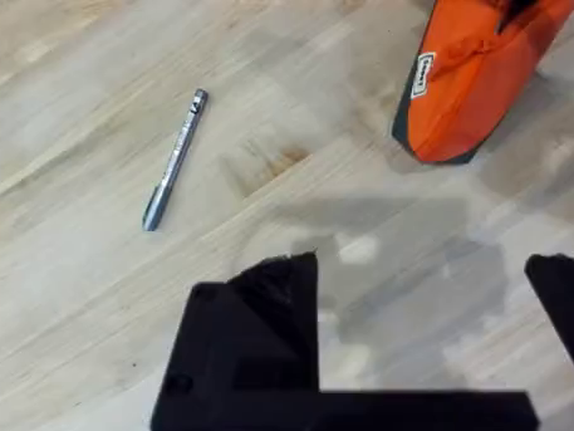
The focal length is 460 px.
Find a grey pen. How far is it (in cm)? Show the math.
Location: (176, 158)
Opposite edges: (147, 230), (203, 90)
Apparent size = √((203 − 147)² + (230 − 90)²) = 151 px
True size ≈ 14.3 cm
Depth = focal length × true size ÷ apparent size = 460 × 14.3 ÷ 151 = 43.6 cm
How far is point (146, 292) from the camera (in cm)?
43.9
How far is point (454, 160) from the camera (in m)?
0.42
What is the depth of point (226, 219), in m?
0.44
